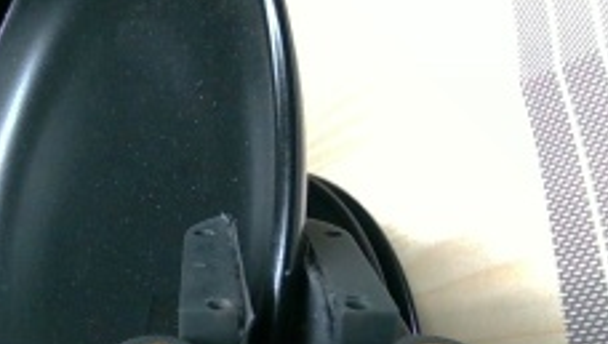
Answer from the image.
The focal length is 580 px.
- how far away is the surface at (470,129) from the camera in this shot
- 0.22 m
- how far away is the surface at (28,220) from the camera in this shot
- 0.22 m
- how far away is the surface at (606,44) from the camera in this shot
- 0.20 m
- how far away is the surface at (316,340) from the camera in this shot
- 0.08 m
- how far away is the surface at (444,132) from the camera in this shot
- 0.23 m
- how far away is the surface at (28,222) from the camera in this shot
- 0.22 m
